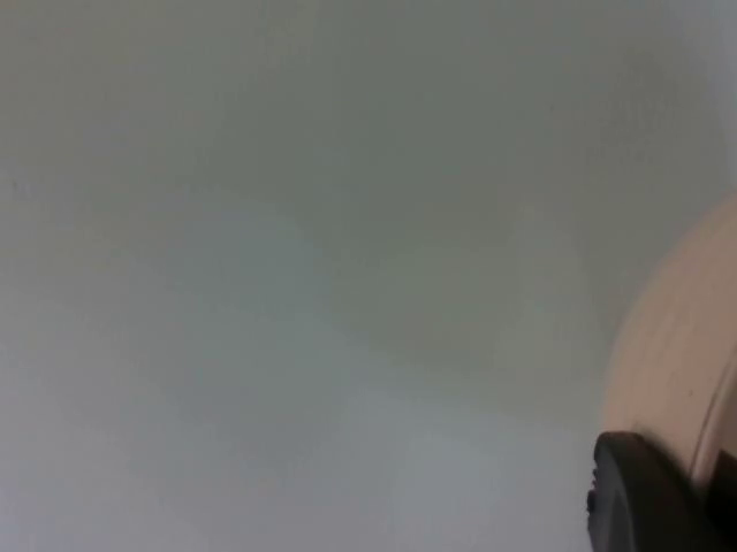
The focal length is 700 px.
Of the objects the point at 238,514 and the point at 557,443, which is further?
the point at 557,443

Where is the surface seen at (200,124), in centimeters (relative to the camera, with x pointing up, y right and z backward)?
(4.5, -4.7, -19.4)

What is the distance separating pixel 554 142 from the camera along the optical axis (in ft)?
0.72

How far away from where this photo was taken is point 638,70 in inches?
8.80

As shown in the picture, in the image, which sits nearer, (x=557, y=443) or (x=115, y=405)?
(x=115, y=405)

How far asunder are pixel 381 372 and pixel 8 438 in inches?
4.17

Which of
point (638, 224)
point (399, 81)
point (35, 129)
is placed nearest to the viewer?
point (35, 129)

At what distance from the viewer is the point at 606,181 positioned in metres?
0.23

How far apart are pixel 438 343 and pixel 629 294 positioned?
6.6 centimetres

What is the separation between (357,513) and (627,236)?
123mm

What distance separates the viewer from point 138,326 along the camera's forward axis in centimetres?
19.8

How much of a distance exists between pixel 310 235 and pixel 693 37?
0.14 m

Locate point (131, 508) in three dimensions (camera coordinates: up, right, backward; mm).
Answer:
(-64, -70, -206)

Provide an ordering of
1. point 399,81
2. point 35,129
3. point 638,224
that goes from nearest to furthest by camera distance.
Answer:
point 35,129 → point 399,81 → point 638,224

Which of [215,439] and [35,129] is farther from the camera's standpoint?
[215,439]

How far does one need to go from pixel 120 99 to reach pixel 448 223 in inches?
3.89

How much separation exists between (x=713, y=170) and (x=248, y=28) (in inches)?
6.14

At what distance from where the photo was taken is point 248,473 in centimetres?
21.3

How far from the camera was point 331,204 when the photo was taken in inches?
8.11

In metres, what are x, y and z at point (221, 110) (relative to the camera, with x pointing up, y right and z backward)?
(0.049, -0.041, -0.194)

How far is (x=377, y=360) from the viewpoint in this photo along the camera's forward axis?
0.22m

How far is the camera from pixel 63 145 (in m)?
0.19

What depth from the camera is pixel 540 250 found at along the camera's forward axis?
0.725ft
